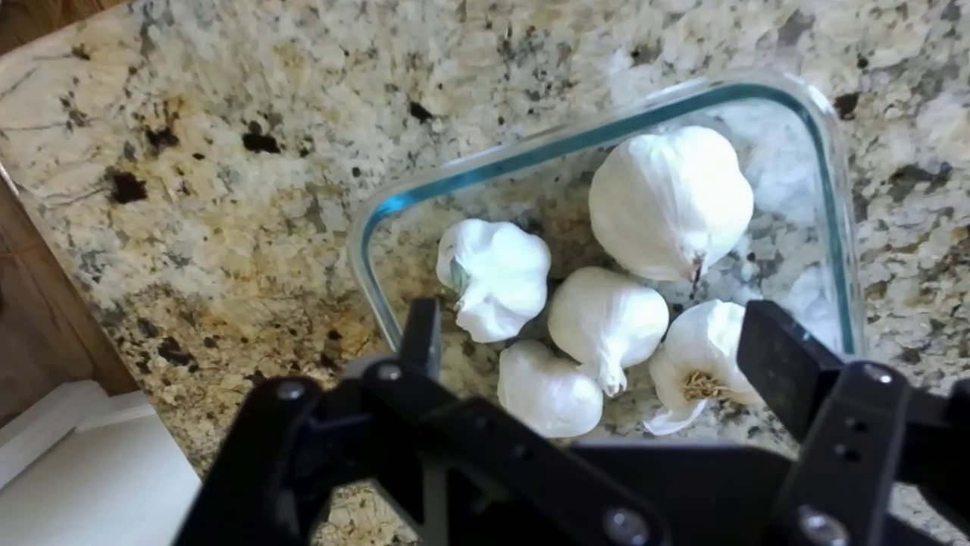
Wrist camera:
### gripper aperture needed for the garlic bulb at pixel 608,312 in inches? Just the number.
2

